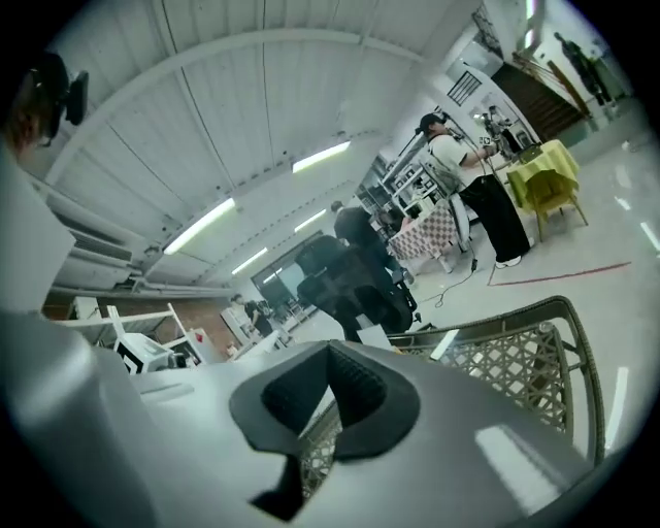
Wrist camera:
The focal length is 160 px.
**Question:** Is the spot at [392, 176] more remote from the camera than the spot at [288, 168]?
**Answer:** yes

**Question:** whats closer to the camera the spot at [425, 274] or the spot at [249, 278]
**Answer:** the spot at [425, 274]

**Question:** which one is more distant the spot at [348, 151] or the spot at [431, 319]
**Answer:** the spot at [348, 151]

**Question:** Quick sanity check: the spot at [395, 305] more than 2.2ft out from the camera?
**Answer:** yes

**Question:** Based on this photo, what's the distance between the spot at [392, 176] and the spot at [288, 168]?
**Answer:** ~8.2ft

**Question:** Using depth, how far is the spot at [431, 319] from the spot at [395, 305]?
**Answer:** ~2.6ft

